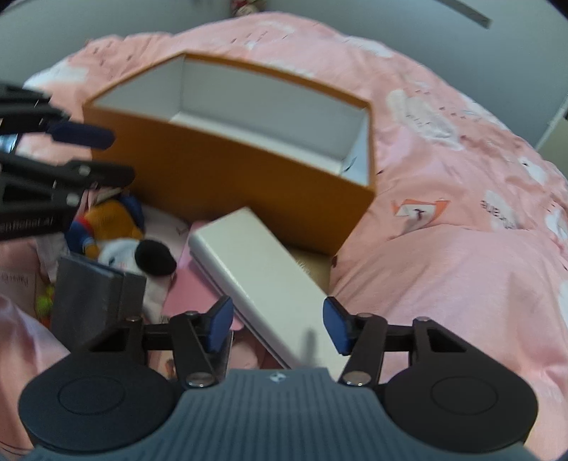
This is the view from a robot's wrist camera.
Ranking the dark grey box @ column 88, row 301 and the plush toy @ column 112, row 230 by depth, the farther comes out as the plush toy.
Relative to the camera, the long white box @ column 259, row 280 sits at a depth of eight inches.
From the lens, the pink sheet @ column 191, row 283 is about eight inches away.
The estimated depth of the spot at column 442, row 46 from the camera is forty-eight inches.
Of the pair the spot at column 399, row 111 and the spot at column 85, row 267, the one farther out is the spot at column 399, row 111.
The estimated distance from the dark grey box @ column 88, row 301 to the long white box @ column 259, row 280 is five inches.
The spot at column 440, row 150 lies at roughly eighteen inches from the camera.
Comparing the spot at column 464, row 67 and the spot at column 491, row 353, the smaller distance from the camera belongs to the spot at column 491, row 353.
